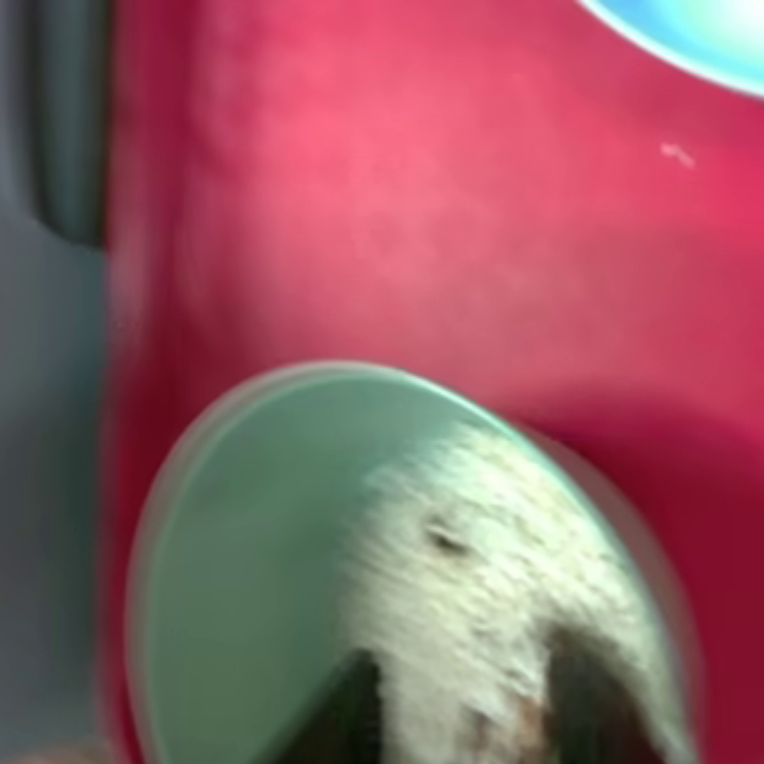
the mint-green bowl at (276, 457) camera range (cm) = 15
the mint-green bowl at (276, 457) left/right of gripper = left
